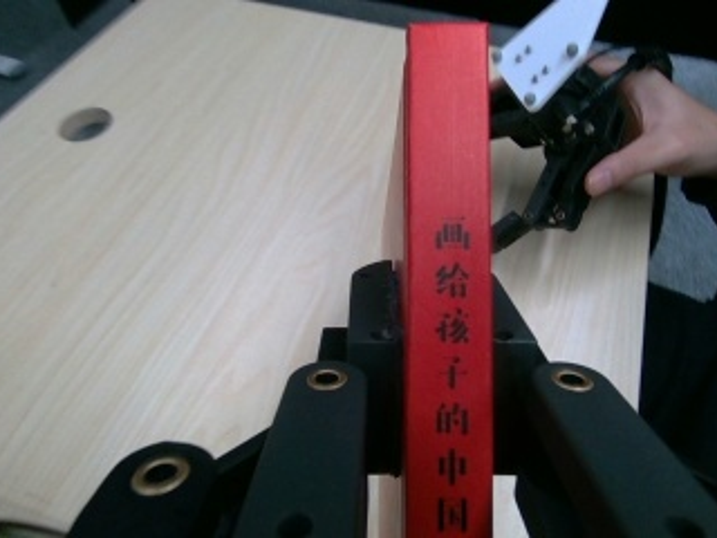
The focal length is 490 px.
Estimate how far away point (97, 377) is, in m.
0.325
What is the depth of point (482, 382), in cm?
7.0
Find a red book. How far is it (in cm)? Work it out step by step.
Pixel: (447, 258)
Edge pixels: (402, 280), (489, 280)
Apparent span = 489 - 402 = 87 px
Physical span ~ 1.3 cm
Depth = focal length * physical span / apparent span = 490 * 1.3 / 87 = 7.3 cm
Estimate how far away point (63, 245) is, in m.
0.386
